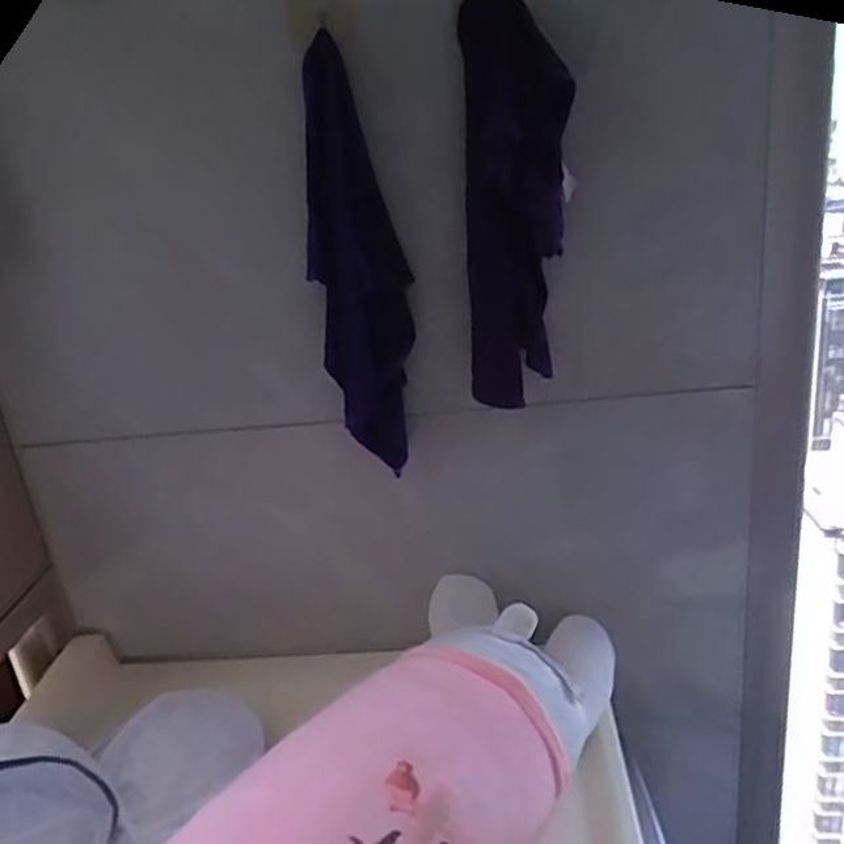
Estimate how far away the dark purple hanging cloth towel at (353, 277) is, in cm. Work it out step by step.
Edge pixels: (314, 36), (398, 474)
Real span ≈ 40.8 cm
Apparent span = √((398 − 314)² + (474 − 36)²) = 446 px
Focal length ≈ 780 px
Depth = focal length × real span / apparent span = 780 × 40.8 / 446 = 71.4 cm
